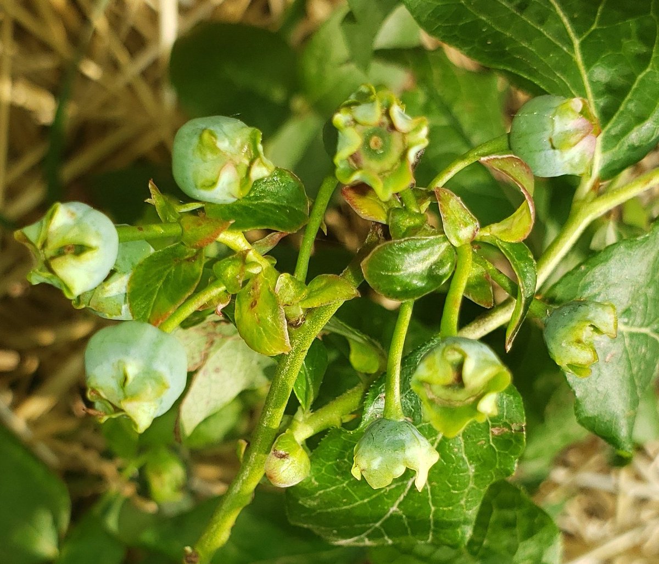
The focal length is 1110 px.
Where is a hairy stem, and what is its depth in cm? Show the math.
Pixel: (270, 422)
Opposite edges: (199, 561), (370, 234)
Size in the image = √((370 - 199)² + (561 - 234)²) = 369 px
Real size ≈ 3.2 cm
Distance = focal length · real size / size in the image = 1110 · 3.2 / 369 = 9.6 cm
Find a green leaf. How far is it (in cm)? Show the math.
Pixel: (399, 498)
Opposite edges: (290, 520), (521, 437)
Size in the image = √((521 - 290)² + (520 - 437)²) = 245 px
Real size ≈ 2.3 cm
Distance = focal length · real size / size in the image = 1110 · 2.3 / 245 = 10.4 cm
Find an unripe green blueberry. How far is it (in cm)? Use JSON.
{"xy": [378, 141], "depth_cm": 8.7}
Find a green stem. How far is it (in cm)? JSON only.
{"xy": [396, 364], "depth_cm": 9.1}
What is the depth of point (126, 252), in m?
0.096
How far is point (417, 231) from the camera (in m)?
0.093
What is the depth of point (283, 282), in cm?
9.2
